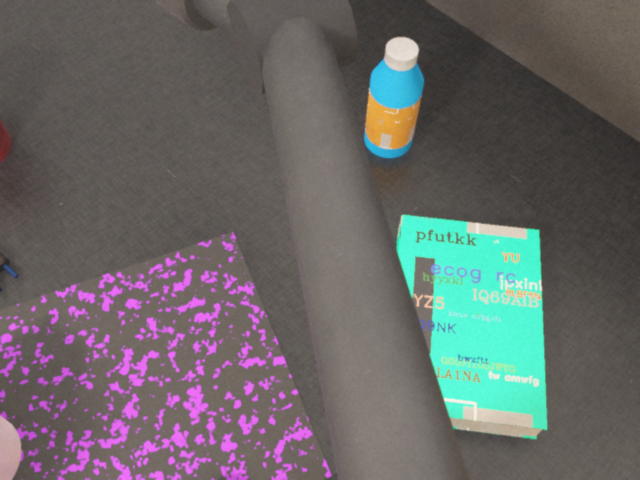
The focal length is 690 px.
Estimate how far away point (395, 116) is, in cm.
67.9
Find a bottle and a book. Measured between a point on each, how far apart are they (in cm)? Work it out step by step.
Bottle: at (394, 100), depth ~ 66.0 cm
Book: at (480, 320), depth ~ 60.9 cm
Difference in the image plane ~ 21.6 cm
Depth difference = 66.0 - 60.9 = 5.1 cm
Straight-line distance = sqrt(difference in the image plane**2 + depth difference**2) = sqrt(21.6**2 + 5.1**2) = 22.2 cm
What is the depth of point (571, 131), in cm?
75.9
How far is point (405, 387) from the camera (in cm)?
24.8
